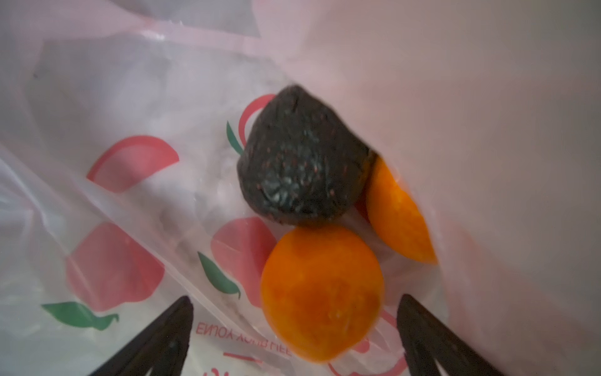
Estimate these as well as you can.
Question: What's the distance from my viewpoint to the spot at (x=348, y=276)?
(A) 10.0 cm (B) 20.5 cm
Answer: A

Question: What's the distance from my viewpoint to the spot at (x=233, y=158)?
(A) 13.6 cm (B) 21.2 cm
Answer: A

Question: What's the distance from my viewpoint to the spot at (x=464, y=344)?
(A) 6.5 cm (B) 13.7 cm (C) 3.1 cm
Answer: A

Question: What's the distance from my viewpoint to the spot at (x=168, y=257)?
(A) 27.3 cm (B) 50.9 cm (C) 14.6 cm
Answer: C

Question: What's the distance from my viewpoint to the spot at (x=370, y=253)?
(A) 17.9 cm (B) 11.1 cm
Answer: B

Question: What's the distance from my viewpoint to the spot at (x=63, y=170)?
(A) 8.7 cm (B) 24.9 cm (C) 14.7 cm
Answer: C

